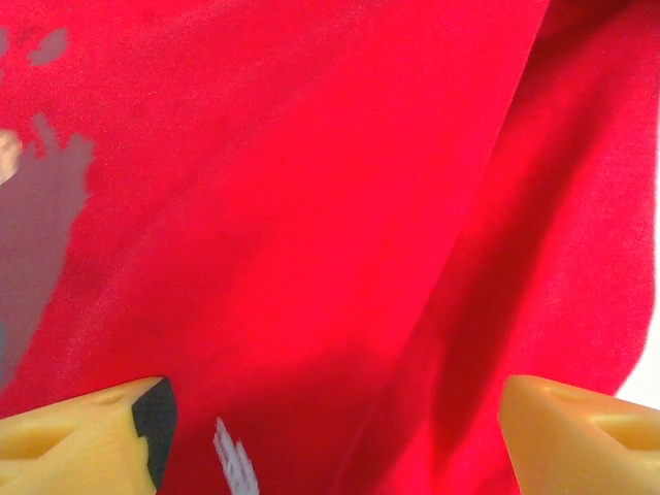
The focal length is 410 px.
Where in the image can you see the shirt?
(309, 206)

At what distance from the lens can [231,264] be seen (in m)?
0.135

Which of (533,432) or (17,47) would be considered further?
(17,47)

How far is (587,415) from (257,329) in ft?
0.307

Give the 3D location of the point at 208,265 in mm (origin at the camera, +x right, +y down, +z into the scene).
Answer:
(-40, 6, 133)

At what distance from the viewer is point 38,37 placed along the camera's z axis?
14.7 centimetres

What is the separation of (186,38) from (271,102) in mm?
40

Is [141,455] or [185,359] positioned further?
[185,359]

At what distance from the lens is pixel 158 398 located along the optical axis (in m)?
0.087

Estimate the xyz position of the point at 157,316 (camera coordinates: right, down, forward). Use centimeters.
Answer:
(-5.4, 2.2, 12.7)

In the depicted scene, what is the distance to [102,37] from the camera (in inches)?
5.84

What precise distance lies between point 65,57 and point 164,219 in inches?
2.88

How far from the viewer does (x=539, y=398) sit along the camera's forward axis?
0.078 m

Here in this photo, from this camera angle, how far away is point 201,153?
0.142 metres

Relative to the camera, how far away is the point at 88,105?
0.141 metres

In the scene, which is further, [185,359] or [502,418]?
[185,359]

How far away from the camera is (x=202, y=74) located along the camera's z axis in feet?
0.483
